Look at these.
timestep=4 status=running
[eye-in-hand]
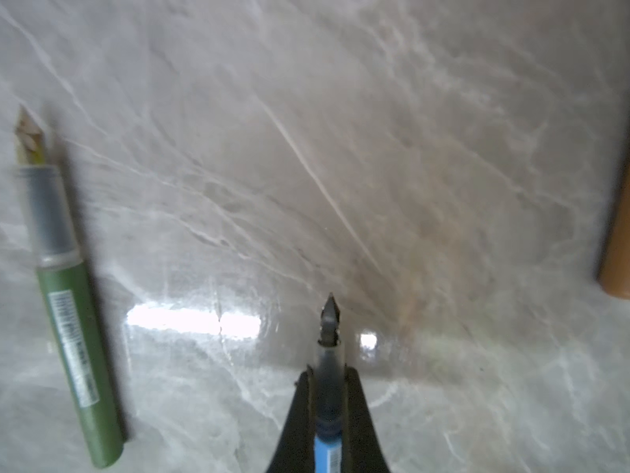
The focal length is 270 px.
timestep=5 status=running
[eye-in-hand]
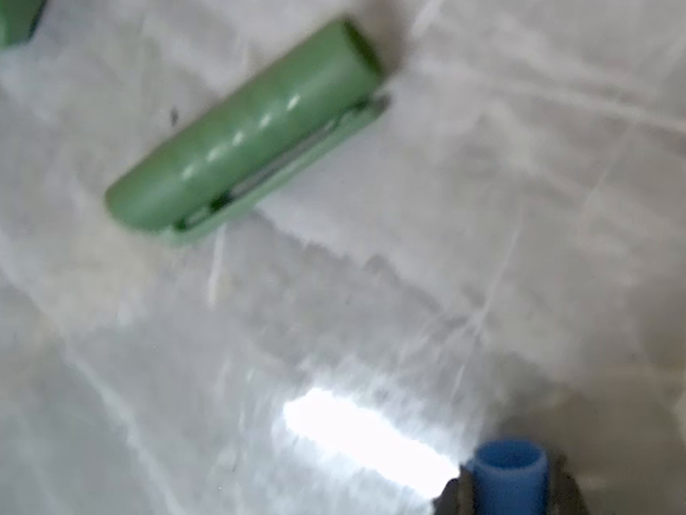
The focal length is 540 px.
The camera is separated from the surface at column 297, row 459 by 12.1 centimetres.
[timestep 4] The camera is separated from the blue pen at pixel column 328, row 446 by 9.2 centimetres.
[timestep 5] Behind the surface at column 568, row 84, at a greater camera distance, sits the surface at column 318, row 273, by 2.8 centimetres.
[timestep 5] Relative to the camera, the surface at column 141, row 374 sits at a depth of 13.6 centimetres.
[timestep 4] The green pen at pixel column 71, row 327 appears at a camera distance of 9.2 centimetres.
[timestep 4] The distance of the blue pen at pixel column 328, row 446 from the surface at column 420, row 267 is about 6.6 centimetres.
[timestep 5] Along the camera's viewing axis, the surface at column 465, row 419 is 10.3 centimetres out.
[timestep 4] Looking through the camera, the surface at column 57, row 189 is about 8.5 centimetres away.
